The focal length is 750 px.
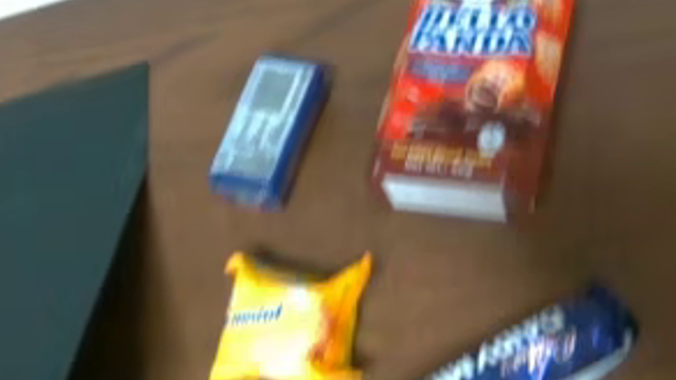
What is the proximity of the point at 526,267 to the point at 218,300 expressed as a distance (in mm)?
150

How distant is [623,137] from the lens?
1.169 ft

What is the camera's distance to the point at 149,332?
374 millimetres

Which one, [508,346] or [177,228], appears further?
[177,228]

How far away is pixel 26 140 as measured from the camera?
0.46 metres

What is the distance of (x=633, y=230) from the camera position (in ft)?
1.10

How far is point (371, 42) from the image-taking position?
422mm

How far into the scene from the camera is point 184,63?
1.484 ft

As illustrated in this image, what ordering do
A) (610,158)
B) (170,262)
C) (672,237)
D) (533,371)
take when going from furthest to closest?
(170,262) > (610,158) > (672,237) > (533,371)

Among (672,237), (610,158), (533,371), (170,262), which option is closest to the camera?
(533,371)

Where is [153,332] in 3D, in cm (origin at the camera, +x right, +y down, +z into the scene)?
(-9.3, 7.2, 37.4)

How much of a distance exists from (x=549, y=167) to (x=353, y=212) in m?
0.10

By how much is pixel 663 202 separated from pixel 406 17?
0.559ft

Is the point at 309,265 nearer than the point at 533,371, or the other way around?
the point at 533,371

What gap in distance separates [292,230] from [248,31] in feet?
0.45

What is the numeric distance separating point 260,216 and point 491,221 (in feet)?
0.39

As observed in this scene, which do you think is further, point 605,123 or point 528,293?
point 605,123

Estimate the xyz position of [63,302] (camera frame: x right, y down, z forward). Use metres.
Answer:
(-0.125, 0.051, 0.337)

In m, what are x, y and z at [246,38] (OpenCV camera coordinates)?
(-0.054, -0.088, 0.448)

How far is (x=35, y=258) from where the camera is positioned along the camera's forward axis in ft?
1.24

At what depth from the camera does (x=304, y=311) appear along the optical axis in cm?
32.4

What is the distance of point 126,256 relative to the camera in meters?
0.40

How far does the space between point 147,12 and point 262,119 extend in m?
0.14
